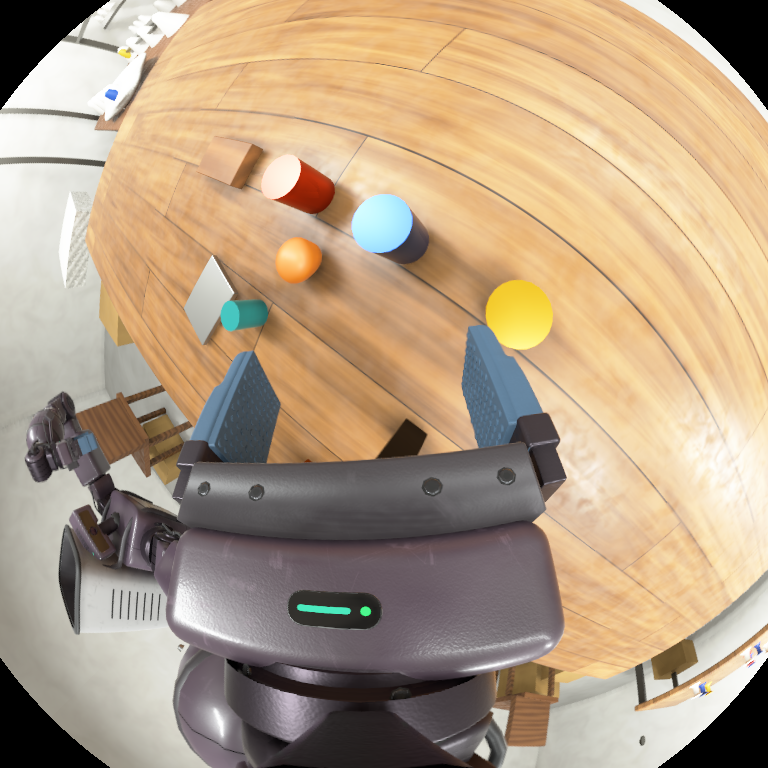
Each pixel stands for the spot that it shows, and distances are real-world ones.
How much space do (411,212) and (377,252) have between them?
5.0cm

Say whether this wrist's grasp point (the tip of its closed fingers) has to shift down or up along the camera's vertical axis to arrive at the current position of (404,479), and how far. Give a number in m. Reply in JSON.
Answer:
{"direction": "down", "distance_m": 0.029}

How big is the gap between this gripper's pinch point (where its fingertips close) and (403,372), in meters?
0.22

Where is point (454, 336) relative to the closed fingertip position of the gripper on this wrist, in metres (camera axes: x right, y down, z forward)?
(0.092, -0.048, 0.188)

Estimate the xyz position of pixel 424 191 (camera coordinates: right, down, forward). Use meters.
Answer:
(0.048, -0.229, 0.282)

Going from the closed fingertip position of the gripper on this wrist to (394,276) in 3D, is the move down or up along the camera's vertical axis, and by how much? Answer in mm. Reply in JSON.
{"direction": "up", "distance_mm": 122}

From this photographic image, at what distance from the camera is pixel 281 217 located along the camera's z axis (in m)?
0.35

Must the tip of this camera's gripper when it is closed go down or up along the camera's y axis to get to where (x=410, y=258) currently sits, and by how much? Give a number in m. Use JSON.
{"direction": "up", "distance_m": 0.131}

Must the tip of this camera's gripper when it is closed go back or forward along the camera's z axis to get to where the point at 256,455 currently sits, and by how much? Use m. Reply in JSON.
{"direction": "back", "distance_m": 0.019}

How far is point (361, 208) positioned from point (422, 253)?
3.64 inches

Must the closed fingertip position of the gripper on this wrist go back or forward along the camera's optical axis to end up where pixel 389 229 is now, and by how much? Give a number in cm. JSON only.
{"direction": "forward", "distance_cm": 10.4}

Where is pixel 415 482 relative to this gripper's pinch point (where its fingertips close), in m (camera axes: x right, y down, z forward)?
(0.017, 0.030, -0.069)

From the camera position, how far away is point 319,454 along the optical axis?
0.44 metres

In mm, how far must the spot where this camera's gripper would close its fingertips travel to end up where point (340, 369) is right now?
256

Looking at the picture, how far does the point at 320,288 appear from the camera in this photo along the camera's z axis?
36.0cm

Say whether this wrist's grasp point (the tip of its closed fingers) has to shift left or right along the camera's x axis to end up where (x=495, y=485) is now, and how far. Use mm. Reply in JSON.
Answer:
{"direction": "right", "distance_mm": 35}

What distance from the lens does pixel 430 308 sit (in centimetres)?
32.0

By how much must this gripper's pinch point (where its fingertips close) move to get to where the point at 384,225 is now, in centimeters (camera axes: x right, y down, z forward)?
(1.0, -13.9, 10.4)

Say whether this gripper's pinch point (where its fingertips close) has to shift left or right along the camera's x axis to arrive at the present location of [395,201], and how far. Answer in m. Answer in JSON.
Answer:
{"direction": "right", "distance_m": 0.021}

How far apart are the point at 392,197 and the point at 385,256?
0.201ft
